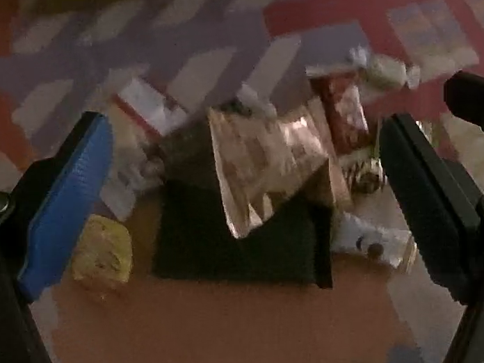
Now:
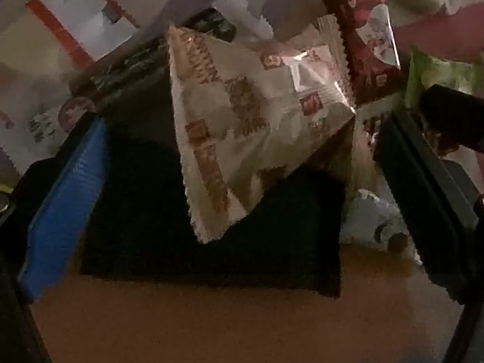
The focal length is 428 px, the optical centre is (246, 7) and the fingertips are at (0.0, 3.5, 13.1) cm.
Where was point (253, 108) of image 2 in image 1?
[261, 155]
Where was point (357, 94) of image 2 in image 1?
[337, 149]
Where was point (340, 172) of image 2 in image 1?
[326, 201]
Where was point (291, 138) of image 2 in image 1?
[286, 172]
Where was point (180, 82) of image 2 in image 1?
[217, 141]
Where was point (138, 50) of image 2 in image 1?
[189, 127]
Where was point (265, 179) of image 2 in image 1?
[273, 198]
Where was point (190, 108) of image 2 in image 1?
[224, 156]
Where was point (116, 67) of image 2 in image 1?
[176, 138]
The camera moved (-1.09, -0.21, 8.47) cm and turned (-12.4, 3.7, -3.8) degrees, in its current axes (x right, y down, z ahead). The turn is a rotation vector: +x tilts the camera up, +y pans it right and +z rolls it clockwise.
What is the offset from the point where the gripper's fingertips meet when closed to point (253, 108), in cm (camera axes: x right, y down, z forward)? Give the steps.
Match in image 1: (261, 155)
Lens distortion: too large to triangulate
Estimated depth ≈ 11.9 cm
Right of the camera = (x − centre x) × depth ÷ focal length = (253 − 246) × 11.9 ÷ 428 = 0.2 cm
Down from the camera = (y − centre y) × depth ÷ focal length = (108 − 7) × 11.9 ÷ 428 = 2.8 cm
From the fingertips = (right, down, depth) − fingertips = (0.2, 2.8, 11.9) − (0.0, 3.5, 13.1) = (0.2, -0.7, -1.2) cm
Is that point where the fingertips would close? yes
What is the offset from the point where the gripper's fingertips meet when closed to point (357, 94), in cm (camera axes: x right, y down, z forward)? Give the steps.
Match in image 1: (337, 149)
Lens distortion: small
Corrected for the turn = (337, 149) rotated by (12.4, -3.7, 3.8) degrees = (299, 55)
Parallax in x = 299 − 357 = -58 px
Pixels from centre = 299 − 246 = 53 px
Depth = (focal length × move right − pixels from centre × move ahead) ÷ parallax = (428 × (-1.09) − 53 × 8.47) ÷ (-58) = (-466.52 − 448.91) ÷ (-58) = -915.43 ÷ (-58) = 15.8 cm
Right of the camera ≈ 4.3 cm
Down from the camera ≈ 3.4 cm
From the fingertips = (right, down, depth) − fingertips = (4.3, 3.4, 15.8) − (0.0, 3.5, 13.1) = (4.3, -0.1, 2.7) cm
Is that point where the fingertips would close? no
